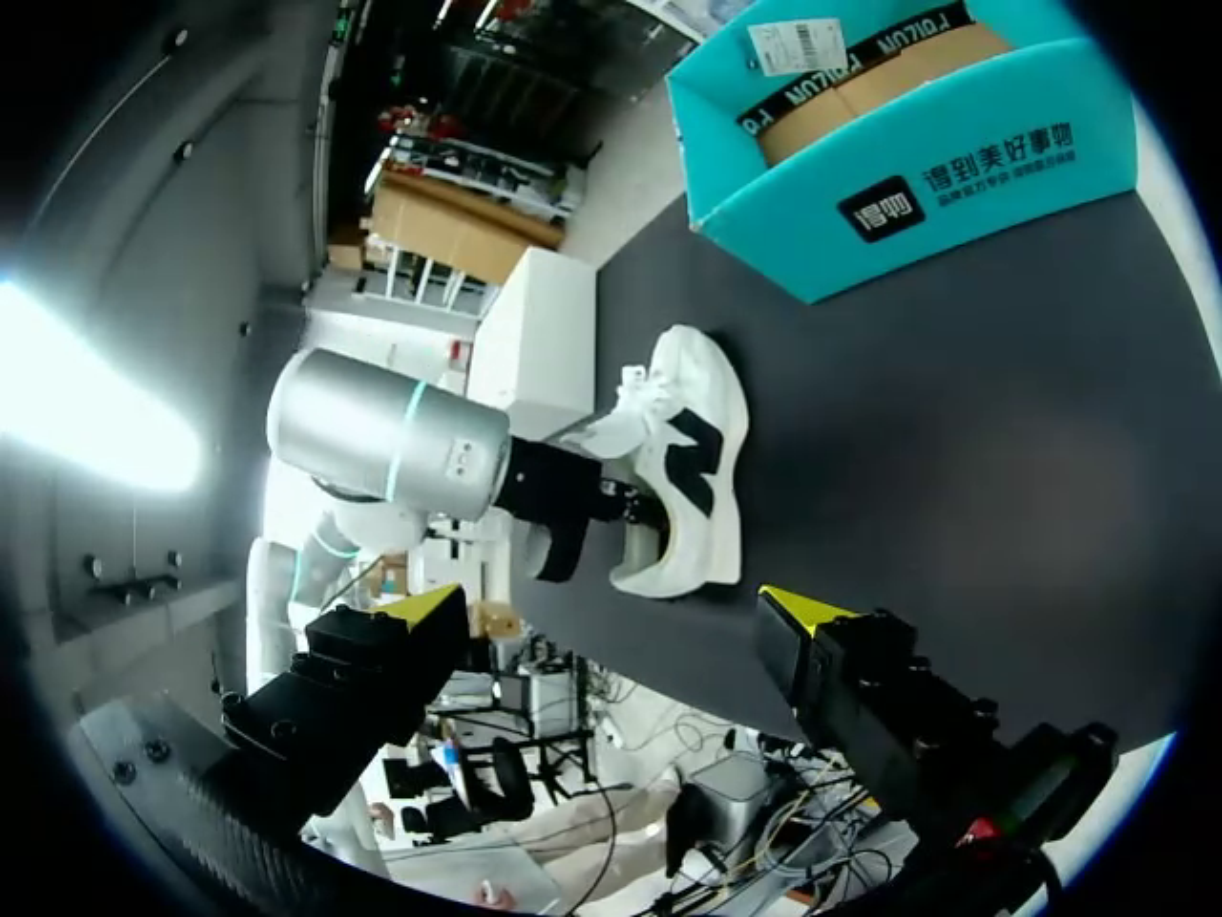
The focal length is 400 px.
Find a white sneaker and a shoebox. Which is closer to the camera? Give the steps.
White sneaker: at (680, 411), depth ≈ 39.2 cm
Shoebox: at (867, 163), depth ≈ 16.5 cm
Compare the depths: 16.5 < 39.2
Closer to the camera: shoebox
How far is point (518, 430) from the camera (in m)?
0.766
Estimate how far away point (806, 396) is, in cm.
33.8
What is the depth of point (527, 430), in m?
0.768
